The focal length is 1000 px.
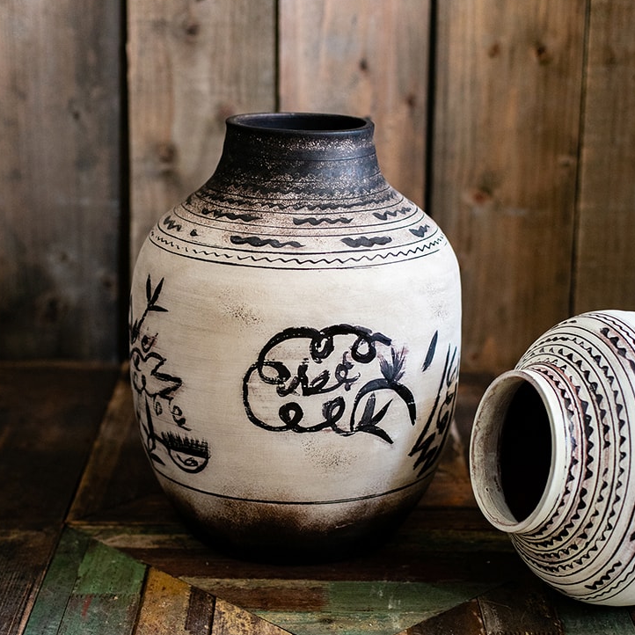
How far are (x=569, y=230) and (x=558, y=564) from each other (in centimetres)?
78

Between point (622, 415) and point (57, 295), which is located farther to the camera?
point (57, 295)

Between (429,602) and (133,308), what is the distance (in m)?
0.48

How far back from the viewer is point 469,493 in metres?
1.39

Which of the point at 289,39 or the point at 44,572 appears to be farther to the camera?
the point at 289,39

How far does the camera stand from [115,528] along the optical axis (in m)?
1.28

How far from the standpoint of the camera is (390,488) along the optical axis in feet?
3.83

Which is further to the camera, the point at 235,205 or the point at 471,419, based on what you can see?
the point at 471,419

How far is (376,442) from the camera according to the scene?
3.67ft

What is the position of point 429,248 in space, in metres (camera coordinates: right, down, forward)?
(0.13, -0.08, 1.15)

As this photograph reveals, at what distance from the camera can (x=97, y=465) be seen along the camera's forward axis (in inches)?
57.0

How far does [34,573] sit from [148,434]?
21 cm

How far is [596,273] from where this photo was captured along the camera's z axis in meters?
1.72

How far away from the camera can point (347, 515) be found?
3.80ft

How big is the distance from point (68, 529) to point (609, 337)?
71cm

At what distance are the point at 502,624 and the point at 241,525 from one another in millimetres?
314

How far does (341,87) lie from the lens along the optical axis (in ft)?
5.37

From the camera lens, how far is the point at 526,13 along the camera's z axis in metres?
1.60

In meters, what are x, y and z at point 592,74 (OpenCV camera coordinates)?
(0.45, -0.40, 1.62)

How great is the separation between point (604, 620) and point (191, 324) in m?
0.56

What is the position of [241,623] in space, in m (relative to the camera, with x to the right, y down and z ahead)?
(-0.08, 0.33, 1.09)
